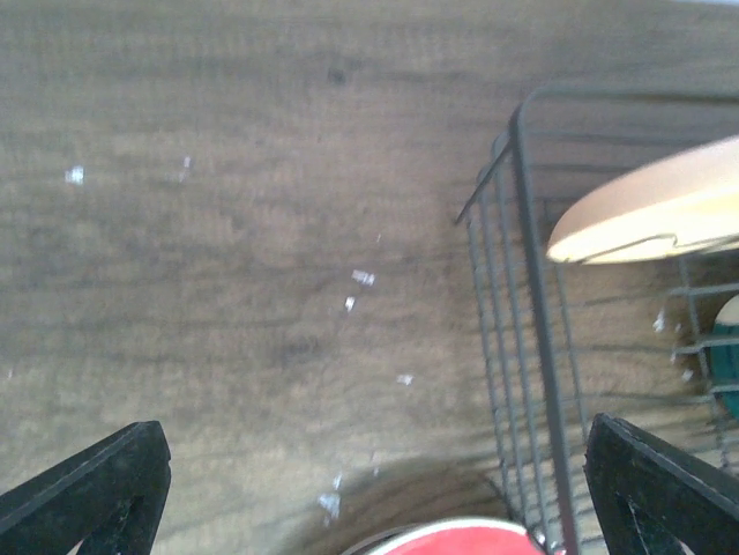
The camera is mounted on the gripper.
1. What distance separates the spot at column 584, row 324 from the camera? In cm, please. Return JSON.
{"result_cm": 33.0}
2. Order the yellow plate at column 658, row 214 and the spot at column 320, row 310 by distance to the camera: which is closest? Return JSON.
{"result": "yellow plate at column 658, row 214"}
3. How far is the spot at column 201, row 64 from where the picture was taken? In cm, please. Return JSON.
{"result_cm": 29.6}
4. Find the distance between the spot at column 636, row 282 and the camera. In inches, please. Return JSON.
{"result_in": 13.6}
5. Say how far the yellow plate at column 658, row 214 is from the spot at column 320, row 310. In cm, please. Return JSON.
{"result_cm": 19.0}
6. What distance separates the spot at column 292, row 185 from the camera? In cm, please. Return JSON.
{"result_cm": 29.6}
